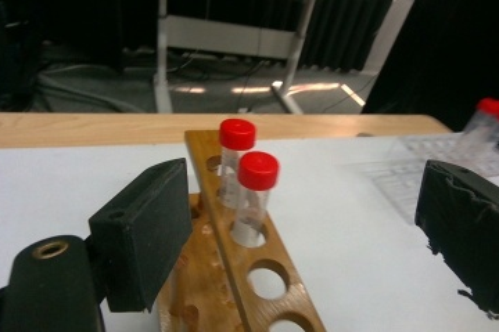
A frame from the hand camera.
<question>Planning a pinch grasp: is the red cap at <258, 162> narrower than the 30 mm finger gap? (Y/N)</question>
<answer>Y</answer>
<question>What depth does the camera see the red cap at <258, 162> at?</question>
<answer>Somewhere near 151 mm.</answer>
